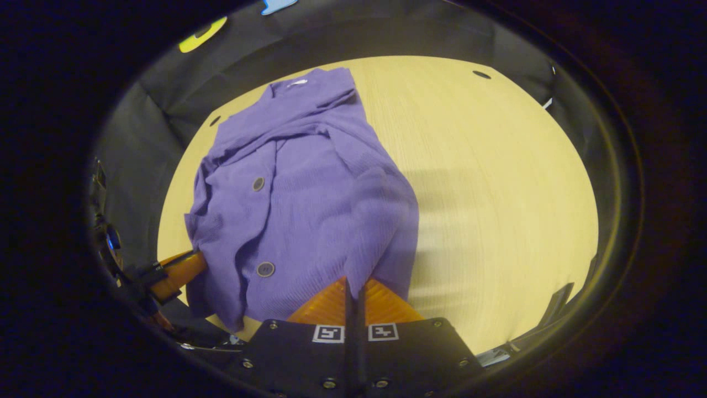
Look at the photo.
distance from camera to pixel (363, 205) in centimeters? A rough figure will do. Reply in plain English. The distance between the lens and pixel (363, 205) is 15 cm.
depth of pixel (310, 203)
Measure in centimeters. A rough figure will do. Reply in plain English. The range from the camera to pixel (310, 203) is 19 cm.
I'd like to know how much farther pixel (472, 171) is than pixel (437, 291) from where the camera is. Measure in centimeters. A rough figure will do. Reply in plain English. Depth-wise, pixel (472, 171) exceeds pixel (437, 291) by 4 cm.
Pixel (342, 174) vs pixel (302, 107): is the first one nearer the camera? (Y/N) Y
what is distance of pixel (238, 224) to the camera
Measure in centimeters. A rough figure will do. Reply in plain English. Pixel (238, 224) is at a depth of 20 cm.
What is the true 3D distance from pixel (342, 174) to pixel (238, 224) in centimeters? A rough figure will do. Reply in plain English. The vector from pixel (342, 174) to pixel (238, 224) has a length of 16 cm.
